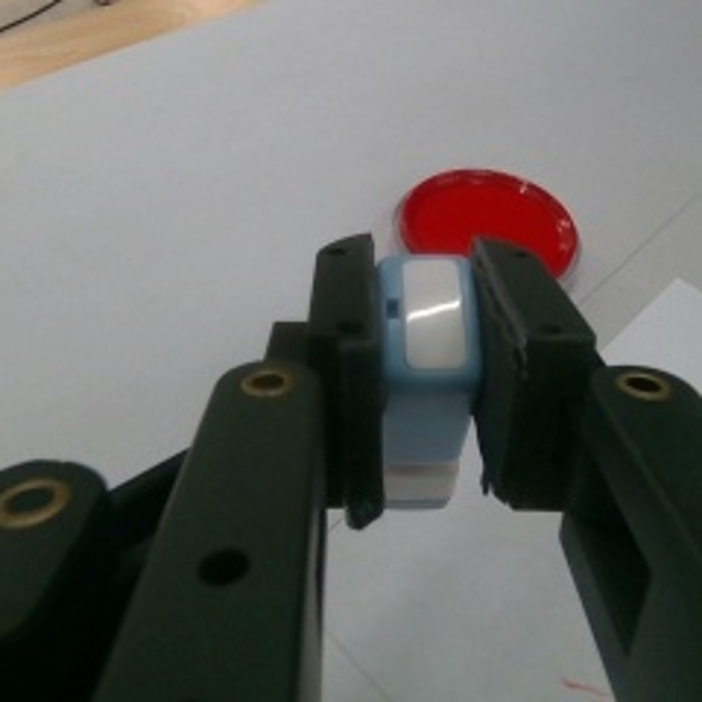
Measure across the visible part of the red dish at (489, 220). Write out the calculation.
Physical size ≈ 7.6 cm
Edges: (402, 202), (578, 232)
Size in pixels = √((578 - 402)² + (232 - 202)²) = 179 px
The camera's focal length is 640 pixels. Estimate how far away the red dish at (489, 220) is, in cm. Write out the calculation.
Distance = focal length × physical size / size in pixels = 640 × 7.6 / 179 = 27.2 cm
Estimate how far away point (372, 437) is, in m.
0.09
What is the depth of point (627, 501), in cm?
6.8
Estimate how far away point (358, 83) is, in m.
0.36
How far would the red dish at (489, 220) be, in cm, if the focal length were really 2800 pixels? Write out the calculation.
Distance = focal length × physical size / size in pixels = 2800 × 7.6 / 179 = 118.9 cm
